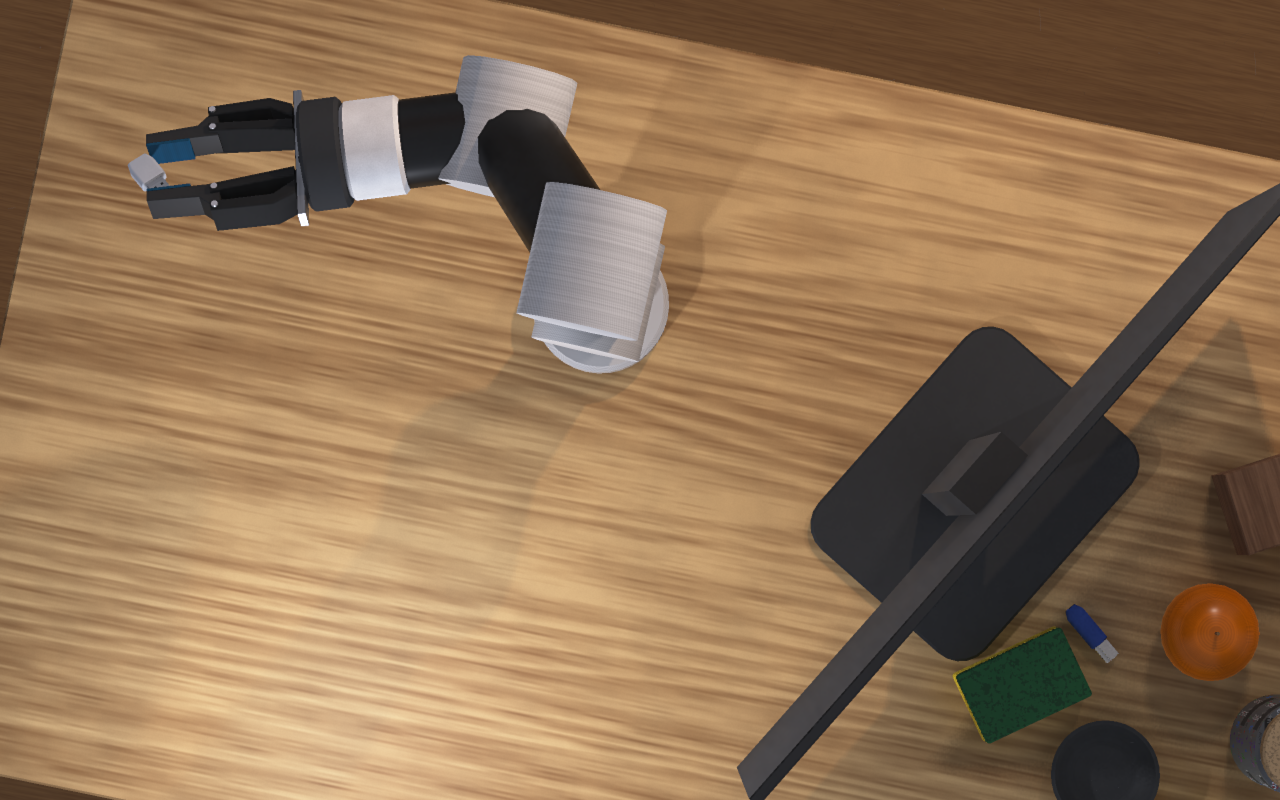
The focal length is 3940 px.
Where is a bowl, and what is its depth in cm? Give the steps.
Position in the image: (1105, 764)
Endpoints: (1053, 760), (1157, 760)
Size in pixels = 1157 - 1053 = 104 px
Actual size ≈ 7.9 cm
Distance = focal length · actual size / size in pixels = 3940 · 7.9 / 104 = 299.3 cm
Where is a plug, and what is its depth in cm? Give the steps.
Position in the image: (1090, 632)
Endpoints: (1070, 608), (1112, 658)
Size in pixels = √((1112 - 1070)² + (658 - 608)²) = 65 px
Actual size ≈ 5.0 cm
Distance = focal length · actual size / size in pixels = 3940 · 5.0 / 65 = 303.1 cm
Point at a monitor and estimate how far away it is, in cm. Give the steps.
Position in the image: (985, 483)
Endpoints: (910, 399), (1076, 545)
Size in pixels = √((1076 - 910)² + (545 - 399)²) = 221 px
Actual size ≈ 16.9 cm
Distance = focal length · actual size / size in pixels = 3940 · 16.9 / 221 = 301.3 cm
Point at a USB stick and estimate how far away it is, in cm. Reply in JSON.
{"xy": [147, 172], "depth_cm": 268.9}
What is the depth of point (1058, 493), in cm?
301.2
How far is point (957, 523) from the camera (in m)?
2.862
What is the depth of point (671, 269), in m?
3.028
